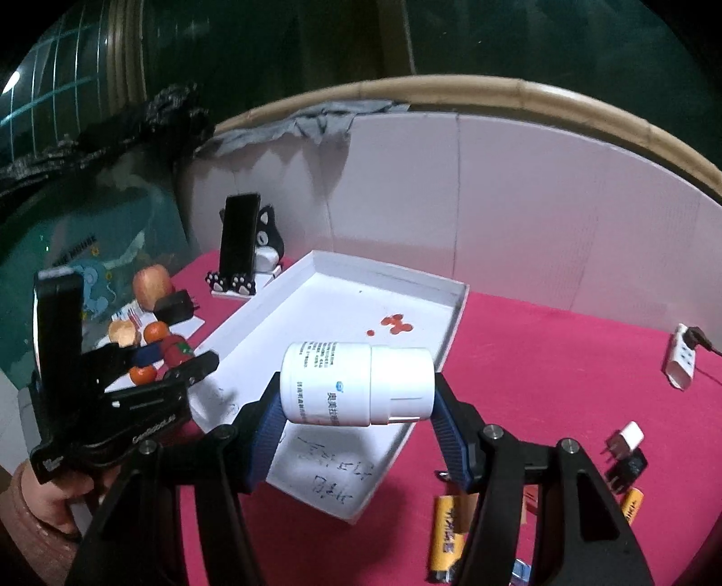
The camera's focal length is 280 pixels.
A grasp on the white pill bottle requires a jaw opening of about 3 centimetres.
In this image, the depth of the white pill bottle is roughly 10 centimetres.
